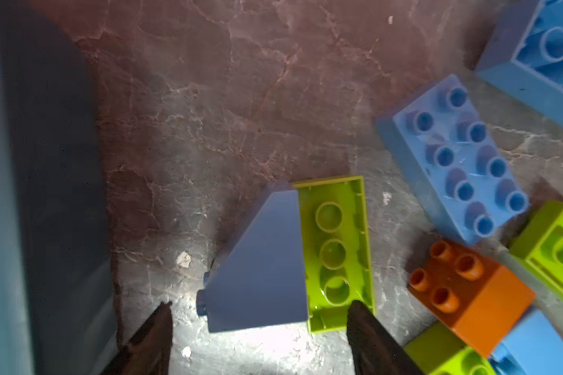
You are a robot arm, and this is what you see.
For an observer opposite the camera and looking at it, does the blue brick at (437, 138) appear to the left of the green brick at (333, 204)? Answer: yes
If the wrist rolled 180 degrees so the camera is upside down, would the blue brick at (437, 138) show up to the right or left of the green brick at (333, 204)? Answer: left
